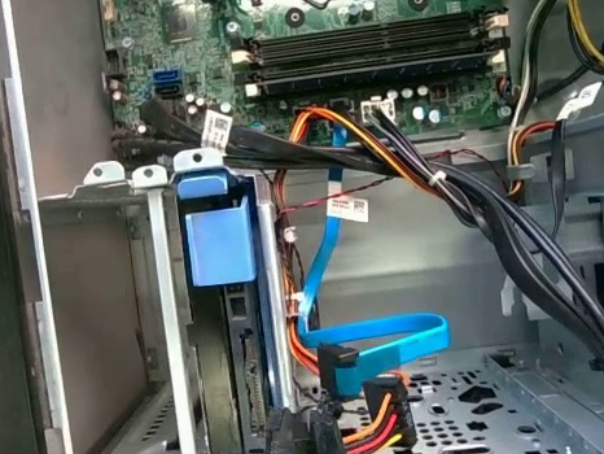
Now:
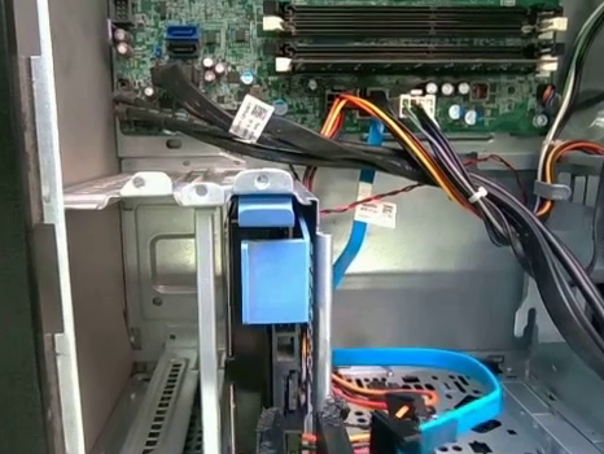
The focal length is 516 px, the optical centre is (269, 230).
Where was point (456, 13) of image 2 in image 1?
[406, 26]
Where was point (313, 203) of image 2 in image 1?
[250, 177]
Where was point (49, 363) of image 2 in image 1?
[32, 329]
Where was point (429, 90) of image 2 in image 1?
[389, 95]
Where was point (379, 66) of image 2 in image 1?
[339, 80]
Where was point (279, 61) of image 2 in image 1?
[248, 87]
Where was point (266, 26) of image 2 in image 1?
[235, 60]
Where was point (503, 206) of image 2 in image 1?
[463, 186]
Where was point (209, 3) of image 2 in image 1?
[188, 50]
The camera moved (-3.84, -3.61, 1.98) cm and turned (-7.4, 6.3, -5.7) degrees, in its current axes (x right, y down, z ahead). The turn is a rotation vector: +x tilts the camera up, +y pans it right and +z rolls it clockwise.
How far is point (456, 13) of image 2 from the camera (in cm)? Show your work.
In image 1: (406, 26)
Lens distortion: small
Corrected for the turn = (406, 26) rotated by (7.4, -6.3, 5.7) degrees = (377, -36)
Parallax in x = 377 - 456 = -79 px
Pixels from centre = 377 - 269 = 108 px
Depth = (focal length * move right - pixels from centre * move ahead) / parallax = (516 * (-3.84) - 108 * 1.98) / (-79) = (-1981.44 - 213.84) / (-79) = -2195.28 / (-79) = 27.8 cm
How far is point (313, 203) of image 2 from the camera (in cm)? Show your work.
In image 1: (250, 177)
Lens distortion: small
Corrected for the turn = (250, 177) rotated by (7.4, -6.3, 5.7) degrees = (201, 103)
Parallax in x = 201 - 313 = -112 px
Pixels from centre = 201 - 269 = -68 px
Depth = (focal length * move right - pixels from centre * move ahead) / parallax = (516 * (-3.84) - (-68) * 1.98) / (-112) = (-1981.44 - (-134.64)) / (-112) = -1846.8 / (-112) = 16.5 cm
